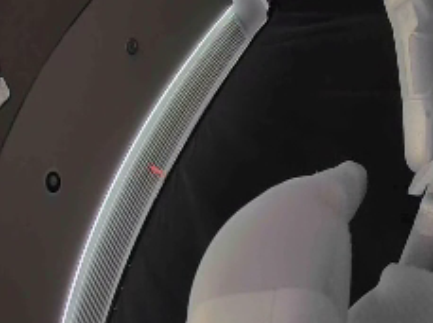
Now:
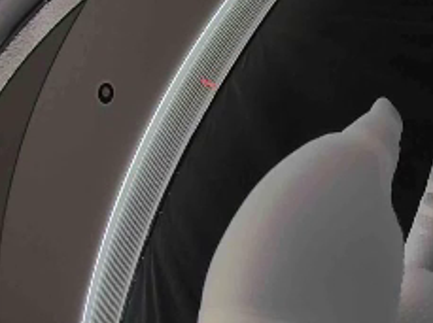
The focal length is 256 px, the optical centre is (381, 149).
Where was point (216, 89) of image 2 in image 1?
[165, 176]
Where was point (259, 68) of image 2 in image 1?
[207, 154]
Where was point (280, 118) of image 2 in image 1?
[226, 209]
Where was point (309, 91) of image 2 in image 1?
[253, 179]
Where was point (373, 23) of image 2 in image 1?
[317, 99]
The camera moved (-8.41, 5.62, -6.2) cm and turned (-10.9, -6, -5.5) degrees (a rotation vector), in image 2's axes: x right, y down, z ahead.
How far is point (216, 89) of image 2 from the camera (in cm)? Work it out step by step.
Same point in image 1: (165, 176)
Lens distortion: too large to triangulate
Depth ~ 114.0 cm
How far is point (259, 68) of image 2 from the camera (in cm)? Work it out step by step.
Same point in image 1: (207, 154)
Lens distortion: too large to triangulate
Depth ~ 108.5 cm
